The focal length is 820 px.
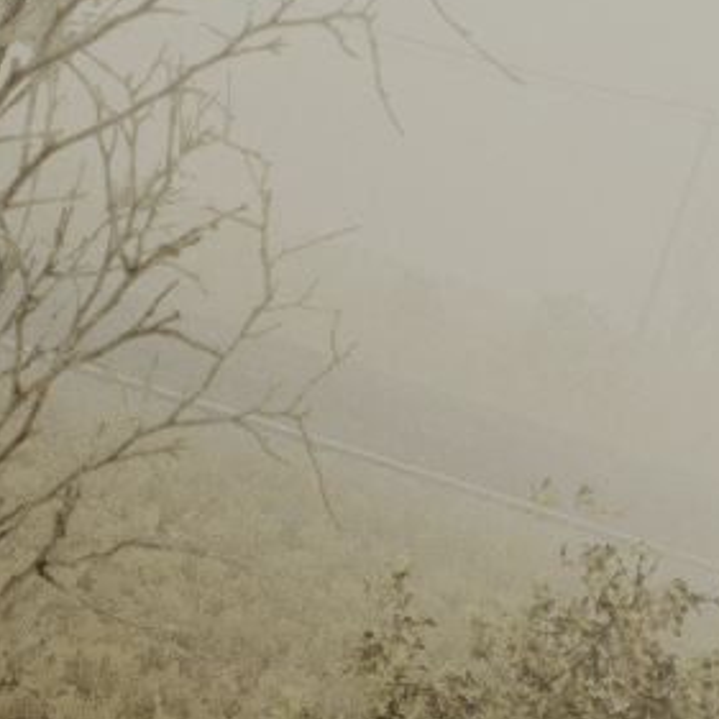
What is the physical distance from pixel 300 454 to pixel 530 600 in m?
5.48

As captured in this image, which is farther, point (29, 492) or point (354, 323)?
point (354, 323)

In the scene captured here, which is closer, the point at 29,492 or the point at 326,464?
the point at 29,492

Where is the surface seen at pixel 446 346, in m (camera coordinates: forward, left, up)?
(32.72, -3.40, 0.70)

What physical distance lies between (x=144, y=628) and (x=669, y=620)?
4805 millimetres

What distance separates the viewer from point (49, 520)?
39.6 feet

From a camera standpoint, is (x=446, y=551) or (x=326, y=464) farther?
(x=326, y=464)

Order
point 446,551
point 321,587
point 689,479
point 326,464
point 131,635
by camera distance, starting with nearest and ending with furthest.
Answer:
point 131,635
point 321,587
point 446,551
point 326,464
point 689,479

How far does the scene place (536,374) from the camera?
33.0m

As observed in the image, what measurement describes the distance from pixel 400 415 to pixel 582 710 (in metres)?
15.3

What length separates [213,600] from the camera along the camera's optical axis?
12545mm

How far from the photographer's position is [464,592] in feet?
49.5

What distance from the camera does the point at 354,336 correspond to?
2920 cm

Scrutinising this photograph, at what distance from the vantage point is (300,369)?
75.7 ft

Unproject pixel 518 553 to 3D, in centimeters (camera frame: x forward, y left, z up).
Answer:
(1701, -307, -361)

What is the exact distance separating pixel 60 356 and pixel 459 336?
3111 cm

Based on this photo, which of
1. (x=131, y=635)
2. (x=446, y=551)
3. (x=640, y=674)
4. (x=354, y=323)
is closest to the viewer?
(x=640, y=674)

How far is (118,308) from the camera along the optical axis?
22612mm

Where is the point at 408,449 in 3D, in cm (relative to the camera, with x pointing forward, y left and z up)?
(2039, -115, -198)

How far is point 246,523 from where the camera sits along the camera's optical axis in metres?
14.6
